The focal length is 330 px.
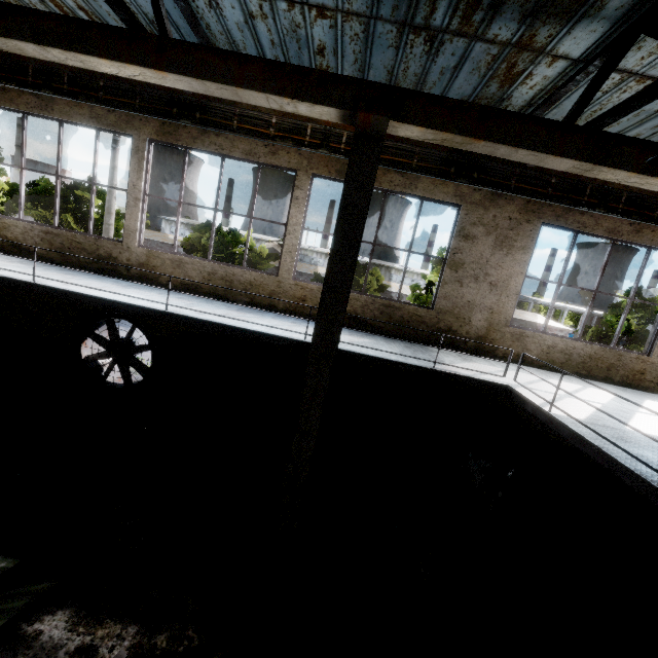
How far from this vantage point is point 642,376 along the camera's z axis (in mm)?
8555

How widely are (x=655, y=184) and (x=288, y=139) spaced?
7009mm

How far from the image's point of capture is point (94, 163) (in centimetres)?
823

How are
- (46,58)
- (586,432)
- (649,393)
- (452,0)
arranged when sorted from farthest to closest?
(649,393) → (46,58) → (452,0) → (586,432)

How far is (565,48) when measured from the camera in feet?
17.0

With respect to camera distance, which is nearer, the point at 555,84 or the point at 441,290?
the point at 555,84

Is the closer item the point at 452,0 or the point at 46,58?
the point at 452,0

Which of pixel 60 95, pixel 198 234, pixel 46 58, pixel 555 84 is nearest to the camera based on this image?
pixel 46 58

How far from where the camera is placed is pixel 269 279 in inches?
334

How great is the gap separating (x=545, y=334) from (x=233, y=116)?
30.8ft

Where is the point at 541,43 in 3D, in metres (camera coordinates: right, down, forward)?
(3.34, -4.49, 5.18)

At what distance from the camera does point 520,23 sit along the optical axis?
4.89m

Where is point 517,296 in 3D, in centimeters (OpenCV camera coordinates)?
(478, -82, 833)

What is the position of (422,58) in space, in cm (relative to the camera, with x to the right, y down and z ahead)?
(171, -498, 605)

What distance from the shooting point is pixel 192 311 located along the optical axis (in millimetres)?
6684

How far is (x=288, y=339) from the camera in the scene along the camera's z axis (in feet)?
20.3

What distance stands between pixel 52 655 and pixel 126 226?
8.14m

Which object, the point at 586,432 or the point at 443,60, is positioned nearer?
the point at 586,432

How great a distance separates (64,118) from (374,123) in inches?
319

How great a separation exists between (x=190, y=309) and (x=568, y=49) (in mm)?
7607

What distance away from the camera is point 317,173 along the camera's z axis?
8.00 meters

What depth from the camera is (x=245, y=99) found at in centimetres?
528

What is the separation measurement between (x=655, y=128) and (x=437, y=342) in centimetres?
609
